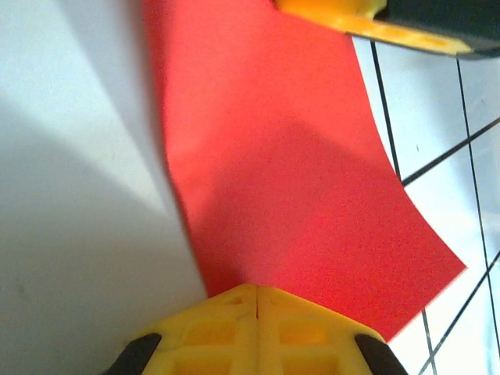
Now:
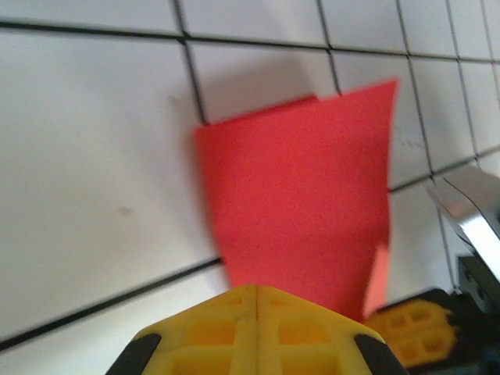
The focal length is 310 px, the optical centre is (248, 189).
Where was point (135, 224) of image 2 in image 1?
out of view
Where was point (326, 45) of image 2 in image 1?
out of view
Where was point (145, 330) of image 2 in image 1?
on the gripper
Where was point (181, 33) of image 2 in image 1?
out of view
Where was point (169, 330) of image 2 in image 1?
on the gripper
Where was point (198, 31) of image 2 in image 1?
out of view
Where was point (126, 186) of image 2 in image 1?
out of view
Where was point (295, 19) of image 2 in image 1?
out of view
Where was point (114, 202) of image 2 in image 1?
out of view
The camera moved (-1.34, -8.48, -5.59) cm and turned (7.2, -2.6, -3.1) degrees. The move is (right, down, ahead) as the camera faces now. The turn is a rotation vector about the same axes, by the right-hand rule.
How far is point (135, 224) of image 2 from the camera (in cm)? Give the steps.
In image 1: out of view, so can't triangulate
Estimated depth: about 11.9 cm
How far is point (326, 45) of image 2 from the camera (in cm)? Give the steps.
In image 1: out of view, so can't triangulate
Estimated depth: about 19.2 cm
